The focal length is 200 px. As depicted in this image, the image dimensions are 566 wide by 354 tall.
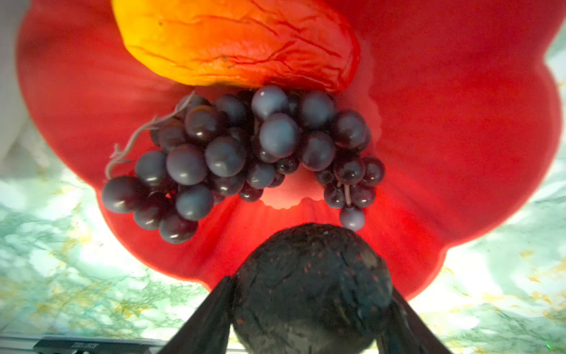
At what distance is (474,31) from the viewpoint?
0.084m

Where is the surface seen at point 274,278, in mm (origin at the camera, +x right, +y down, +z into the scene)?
(-7, 36, 73)

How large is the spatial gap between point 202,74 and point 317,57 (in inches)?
2.18

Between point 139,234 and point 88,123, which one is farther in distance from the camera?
point 139,234

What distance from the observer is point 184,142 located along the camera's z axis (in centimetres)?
9.4

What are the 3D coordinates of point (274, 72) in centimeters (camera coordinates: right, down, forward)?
(-0.9, -4.5, 9.5)

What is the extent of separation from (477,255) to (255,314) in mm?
198

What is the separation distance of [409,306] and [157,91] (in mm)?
172

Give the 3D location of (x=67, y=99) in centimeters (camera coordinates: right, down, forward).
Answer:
(-11.9, -3.6, 10.4)

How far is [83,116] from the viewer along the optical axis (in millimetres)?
110

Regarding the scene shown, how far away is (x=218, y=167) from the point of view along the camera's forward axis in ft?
0.286

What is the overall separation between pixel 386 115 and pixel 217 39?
0.107m

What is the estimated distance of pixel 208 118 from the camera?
0.089 meters

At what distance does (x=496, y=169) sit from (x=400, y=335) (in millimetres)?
85

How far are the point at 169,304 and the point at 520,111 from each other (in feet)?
1.110

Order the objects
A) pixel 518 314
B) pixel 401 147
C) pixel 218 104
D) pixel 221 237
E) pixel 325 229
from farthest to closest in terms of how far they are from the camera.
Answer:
pixel 518 314, pixel 221 237, pixel 401 147, pixel 218 104, pixel 325 229

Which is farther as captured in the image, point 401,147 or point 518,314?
point 518,314

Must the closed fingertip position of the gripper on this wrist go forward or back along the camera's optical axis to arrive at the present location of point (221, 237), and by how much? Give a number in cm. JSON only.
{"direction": "forward", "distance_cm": 6.3}

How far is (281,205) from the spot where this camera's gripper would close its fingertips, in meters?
0.078

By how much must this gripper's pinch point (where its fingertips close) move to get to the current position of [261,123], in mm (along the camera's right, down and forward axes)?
(-16, -73, 0)

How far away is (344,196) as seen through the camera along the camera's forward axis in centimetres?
13.7

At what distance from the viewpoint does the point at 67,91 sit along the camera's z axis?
103mm

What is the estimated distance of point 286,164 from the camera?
0.366 ft

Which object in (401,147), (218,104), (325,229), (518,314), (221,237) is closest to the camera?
(325,229)

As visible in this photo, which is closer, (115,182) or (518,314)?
(115,182)

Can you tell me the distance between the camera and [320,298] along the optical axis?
67 millimetres

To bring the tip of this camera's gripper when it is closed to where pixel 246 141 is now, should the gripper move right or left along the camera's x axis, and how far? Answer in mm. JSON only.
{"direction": "left", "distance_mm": 25}
